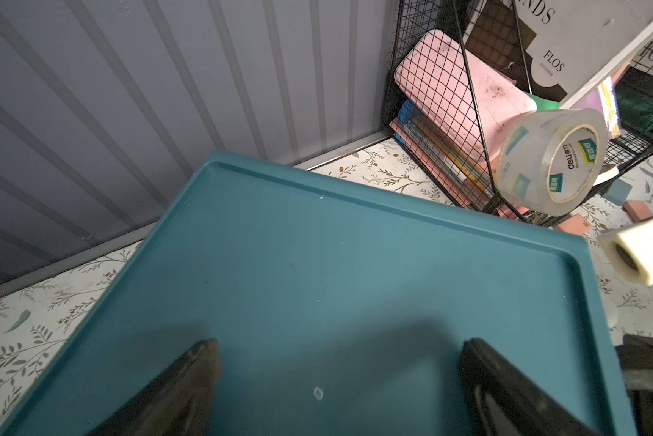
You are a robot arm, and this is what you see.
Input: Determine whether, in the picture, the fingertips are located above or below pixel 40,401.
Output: The fingertips appear above pixel 40,401 in the picture.
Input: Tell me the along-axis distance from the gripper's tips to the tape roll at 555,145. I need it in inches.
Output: The tape roll at 555,145 is 7.6 inches ahead.
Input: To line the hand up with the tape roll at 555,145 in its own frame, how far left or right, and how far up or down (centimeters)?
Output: Move the gripper 22.1 centimeters right and 2.4 centimeters up.
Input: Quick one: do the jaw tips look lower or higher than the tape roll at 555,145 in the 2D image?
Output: In the 2D image, the jaw tips appear lower than the tape roll at 555,145.
